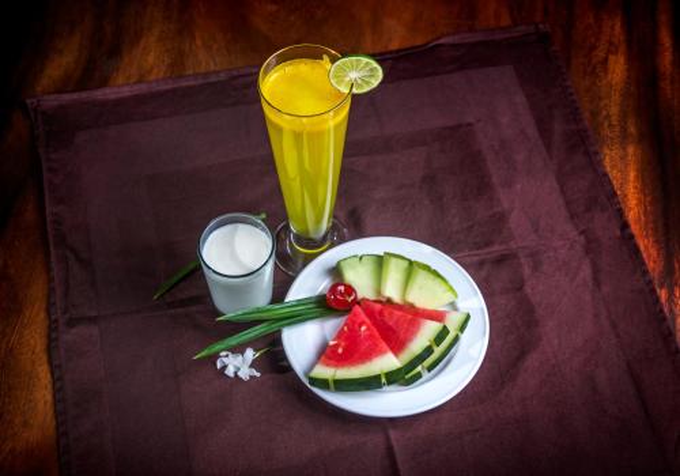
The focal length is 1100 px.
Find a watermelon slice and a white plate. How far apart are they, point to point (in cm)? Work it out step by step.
Watermelon slice: at (357, 358), depth: about 96.8 cm
White plate: at (325, 329), depth: about 100.8 cm
Difference across the image: about 3.6 cm
Depth difference = 100.8 - 96.8 = 4.0 cm
Distance = sqrt(difference across the image^2 + depth difference^2) = sqrt(3.6^2 + 4.0^2) = 5.4 cm
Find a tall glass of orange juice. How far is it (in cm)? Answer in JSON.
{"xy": [305, 148], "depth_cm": 97.6}
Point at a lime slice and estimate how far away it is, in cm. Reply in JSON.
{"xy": [355, 74], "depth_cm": 96.2}
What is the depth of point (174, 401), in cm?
100.3
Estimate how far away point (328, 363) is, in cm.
97.0
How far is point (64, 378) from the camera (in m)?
1.01
